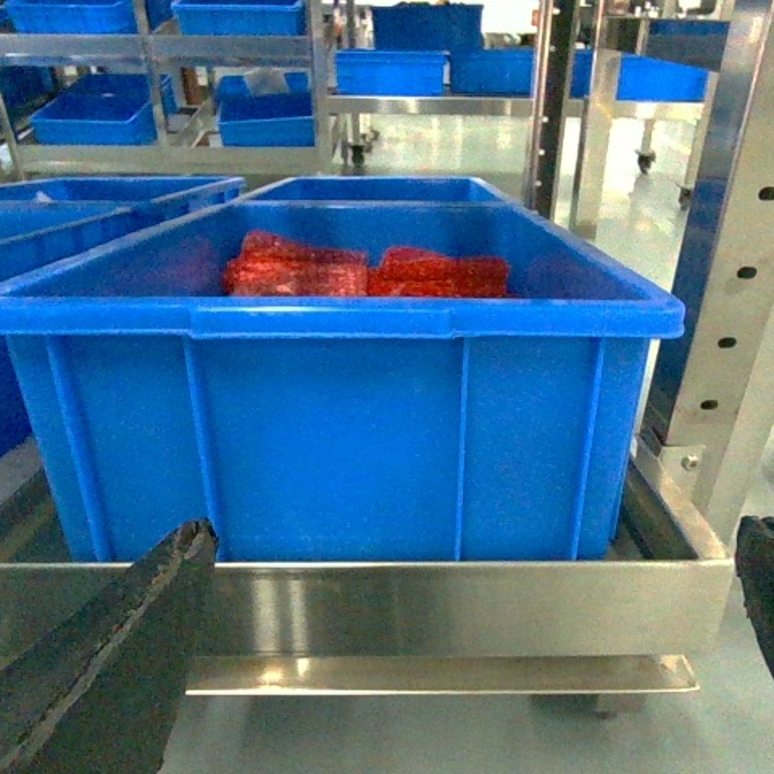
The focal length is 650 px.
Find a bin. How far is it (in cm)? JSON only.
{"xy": [321, 420], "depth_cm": 32.9}
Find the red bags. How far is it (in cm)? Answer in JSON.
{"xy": [362, 266], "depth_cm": 67.0}
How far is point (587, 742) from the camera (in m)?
0.639
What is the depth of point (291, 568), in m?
0.355
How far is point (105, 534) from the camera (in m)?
0.358
